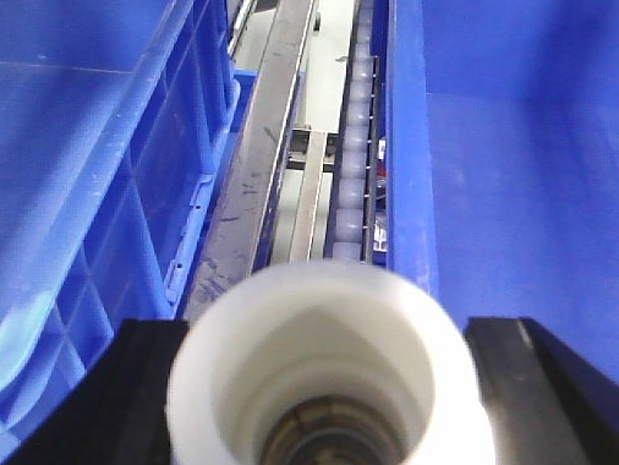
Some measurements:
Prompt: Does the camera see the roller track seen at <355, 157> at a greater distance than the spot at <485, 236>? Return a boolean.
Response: True

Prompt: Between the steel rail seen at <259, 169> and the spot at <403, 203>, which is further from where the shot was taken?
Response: My answer is the steel rail seen at <259, 169>.

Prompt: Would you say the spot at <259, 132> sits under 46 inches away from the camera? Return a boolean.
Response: True

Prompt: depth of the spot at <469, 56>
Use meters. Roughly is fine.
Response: 0.52 meters.

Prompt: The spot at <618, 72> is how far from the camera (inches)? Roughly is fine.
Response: 20 inches, roughly.

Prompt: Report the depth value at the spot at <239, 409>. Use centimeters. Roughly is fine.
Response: The spot at <239, 409> sits about 10 centimeters away.

